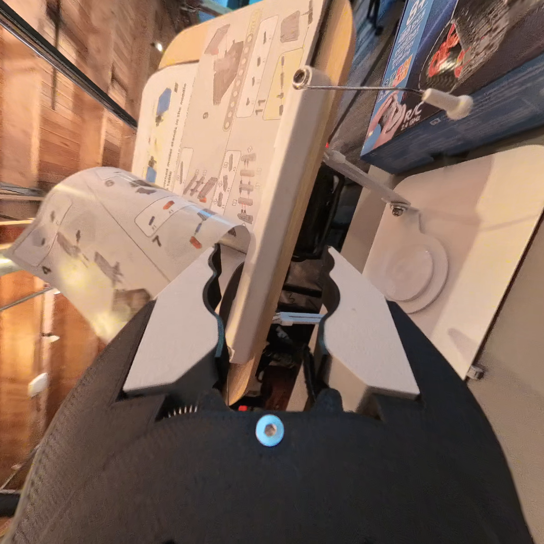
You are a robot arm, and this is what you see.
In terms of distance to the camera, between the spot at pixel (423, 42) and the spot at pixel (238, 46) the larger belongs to the spot at pixel (423, 42).
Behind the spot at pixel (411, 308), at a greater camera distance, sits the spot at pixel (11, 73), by 2083 millimetres.
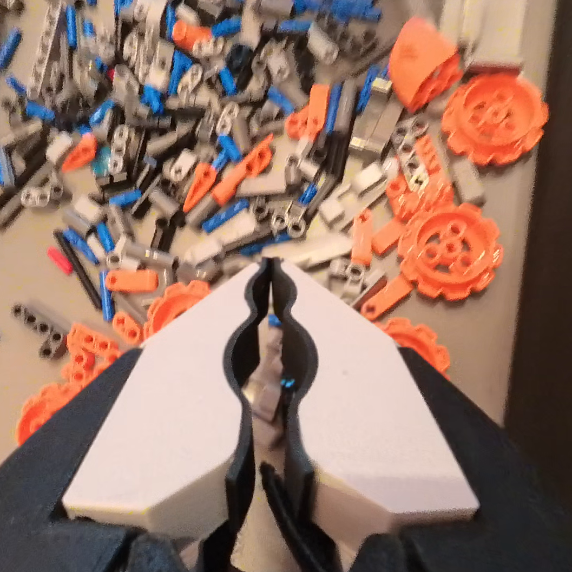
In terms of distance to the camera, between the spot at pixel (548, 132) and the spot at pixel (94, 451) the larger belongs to the spot at pixel (548, 132).
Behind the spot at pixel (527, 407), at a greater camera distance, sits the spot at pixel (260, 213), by 37 millimetres.
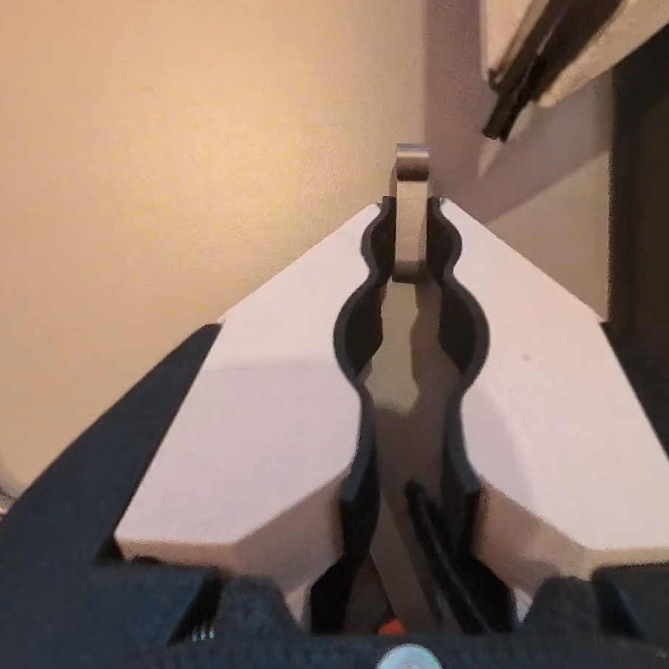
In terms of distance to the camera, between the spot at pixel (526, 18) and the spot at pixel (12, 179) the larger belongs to the spot at pixel (12, 179).
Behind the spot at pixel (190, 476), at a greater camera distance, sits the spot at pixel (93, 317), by 73 millimetres.
